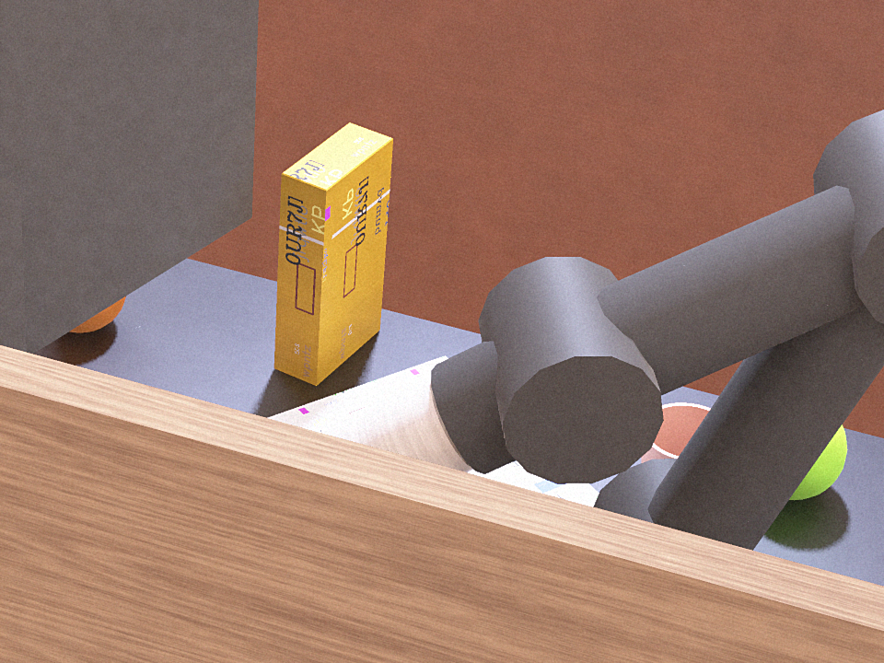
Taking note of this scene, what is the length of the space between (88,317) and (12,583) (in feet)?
2.683

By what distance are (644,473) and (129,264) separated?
1.293 ft

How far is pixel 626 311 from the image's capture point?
4.358 ft

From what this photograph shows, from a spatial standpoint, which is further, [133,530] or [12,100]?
[12,100]

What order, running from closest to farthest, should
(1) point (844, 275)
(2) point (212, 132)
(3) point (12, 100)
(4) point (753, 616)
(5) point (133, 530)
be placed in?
(4) point (753, 616) < (5) point (133, 530) < (1) point (844, 275) < (3) point (12, 100) < (2) point (212, 132)

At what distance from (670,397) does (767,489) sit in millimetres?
401

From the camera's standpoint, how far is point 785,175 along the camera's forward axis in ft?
6.930

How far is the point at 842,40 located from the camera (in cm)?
202.6

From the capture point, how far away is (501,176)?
2211mm

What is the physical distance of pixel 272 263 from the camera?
235.4cm

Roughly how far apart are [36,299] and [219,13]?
0.229m

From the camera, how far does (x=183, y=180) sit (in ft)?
5.444

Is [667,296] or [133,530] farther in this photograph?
[667,296]

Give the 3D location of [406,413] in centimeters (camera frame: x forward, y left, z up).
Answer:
(135.9, 2.0, -4.6)

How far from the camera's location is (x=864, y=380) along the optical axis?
1384 mm

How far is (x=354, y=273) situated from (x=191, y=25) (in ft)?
0.873

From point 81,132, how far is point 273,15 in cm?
68.2

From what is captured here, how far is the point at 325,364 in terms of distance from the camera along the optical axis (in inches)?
70.65

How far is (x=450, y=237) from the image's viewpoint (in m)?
2.266

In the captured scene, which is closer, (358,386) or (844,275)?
(844,275)

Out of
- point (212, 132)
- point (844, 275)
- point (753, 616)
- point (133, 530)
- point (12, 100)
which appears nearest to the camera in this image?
point (753, 616)

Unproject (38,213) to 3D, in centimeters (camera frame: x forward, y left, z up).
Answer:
(153.9, 25.8, 7.5)

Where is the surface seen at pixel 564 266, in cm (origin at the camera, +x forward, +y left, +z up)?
(136.3, -6.9, 3.7)
